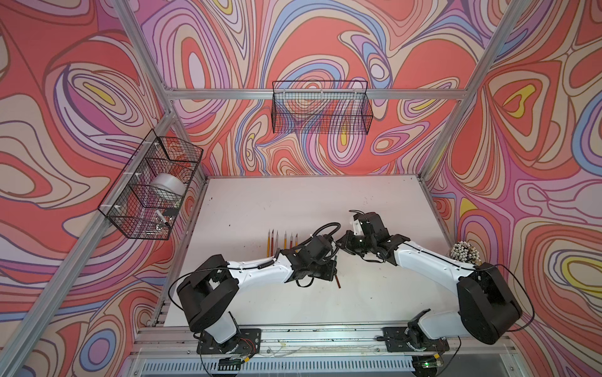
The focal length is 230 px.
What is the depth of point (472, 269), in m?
0.474
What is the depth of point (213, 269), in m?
0.462
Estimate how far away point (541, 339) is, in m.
0.651
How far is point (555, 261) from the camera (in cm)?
60.9
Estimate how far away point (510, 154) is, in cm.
73.7
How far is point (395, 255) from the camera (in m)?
0.614
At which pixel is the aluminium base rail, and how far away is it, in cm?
(344, 346), 74.6 cm
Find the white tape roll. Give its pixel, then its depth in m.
(167, 184), 0.757 m
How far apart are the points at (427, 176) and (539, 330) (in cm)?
76.9
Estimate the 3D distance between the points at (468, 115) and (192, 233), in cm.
126.9
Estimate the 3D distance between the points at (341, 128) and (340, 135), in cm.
4.3
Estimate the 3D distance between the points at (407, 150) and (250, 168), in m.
0.816
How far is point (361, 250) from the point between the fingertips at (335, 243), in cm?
13.7
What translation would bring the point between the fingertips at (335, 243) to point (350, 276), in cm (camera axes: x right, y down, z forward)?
6.2, 13.2, 2.5
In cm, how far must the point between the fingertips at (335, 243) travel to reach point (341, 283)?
15.9
